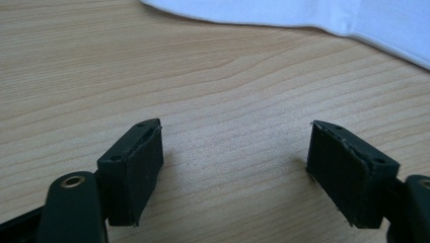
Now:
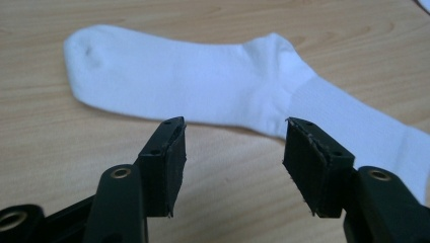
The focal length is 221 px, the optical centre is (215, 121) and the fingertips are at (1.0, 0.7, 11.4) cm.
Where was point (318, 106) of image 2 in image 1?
[392, 9]
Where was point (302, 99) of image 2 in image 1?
[373, 3]
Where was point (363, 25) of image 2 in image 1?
out of view
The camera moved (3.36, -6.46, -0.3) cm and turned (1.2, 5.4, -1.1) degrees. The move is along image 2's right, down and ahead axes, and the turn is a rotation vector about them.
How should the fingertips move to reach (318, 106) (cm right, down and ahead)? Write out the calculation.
Match in image 1: (392, 9)
Lens distortion: small
With the camera's turn undone = (392, 9) rotated by (-1.2, -5.4, 1.1) degrees = (361, 25)
Shift in y = 25 - 106 = -81 px
Pixels from centre = 25 - 121 = -96 px
Depth = (focal length · move down - pixels from centre · move ahead) / shift = (221 · (-6.46) - (-96) · (-0.3)) / (-81) = (-1427.66 - 28.8) / (-81) = -1456.46 / (-81) = 18.0 cm
Right of the camera = (x - centre x) · depth / focal length = (318 - 215) · 18.0 / 221 = 8.4 cm
Down from the camera = (y - centre y) · depth / focal length = (106 - 121) · 18.0 / 221 = -1.2 cm
Offset = (right, down, depth) - fingertips = (8.4, -1.2, 18.0) - (1.0, 0.7, 11.4) = (7.4, -1.9, 6.6) cm
Between the fingers? no
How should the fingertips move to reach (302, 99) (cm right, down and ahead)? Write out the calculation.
Match in image 1: (373, 3)
Lens distortion: small
With the camera's turn undone = (373, 3) rotated by (-1.2, -5.4, 1.1) degrees = (344, 18)
Shift in y = 18 - 99 = -81 px
Pixels from centre = 18 - 121 = -103 px
Depth = (focal length · move down - pixels from centre · move ahead) / shift = (221 · (-6.46) - (-103) · (-0.3)) / (-81) = (-1427.66 - 30.9) / (-81) = -1458.56 / (-81) = 18.0 cm
Right of the camera = (x - centre x) · depth / focal length = (302 - 215) · 18.0 / 221 = 7.1 cm
Down from the camera = (y - centre y) · depth / focal length = (99 - 121) · 18.0 / 221 = -1.8 cm
Offset = (right, down, depth) - fingertips = (7.1, -1.8, 18.0) - (1.0, 0.7, 11.4) = (6.1, -2.5, 6.6) cm
Between the fingers? no
